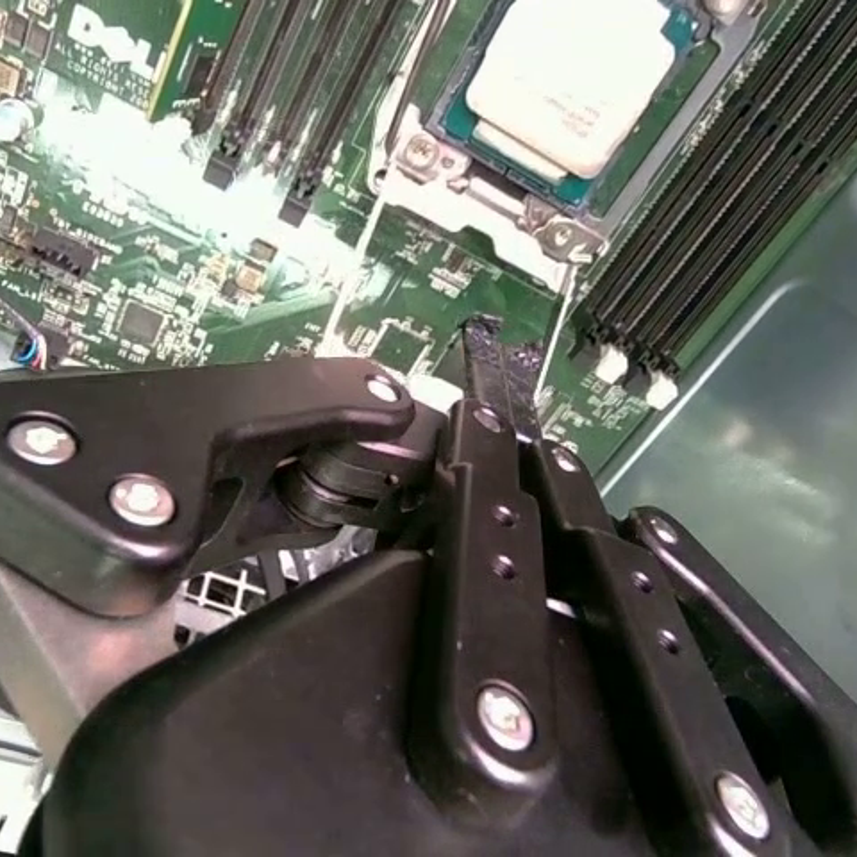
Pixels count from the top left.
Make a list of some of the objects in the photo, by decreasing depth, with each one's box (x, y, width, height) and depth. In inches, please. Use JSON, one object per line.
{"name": "black memory slot", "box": [586, 0, 260, 325], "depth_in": 8.5}
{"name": "black memory slot", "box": [287, 0, 117, 216], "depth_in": 7.3}
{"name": "black memory slot", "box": [264, 0, 93, 161], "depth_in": 7.2}
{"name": "black memory slot", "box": [204, 0, 103, 189], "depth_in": 7.1}
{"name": "black memory slot", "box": [191, 0, 75, 136], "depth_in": 6.9}

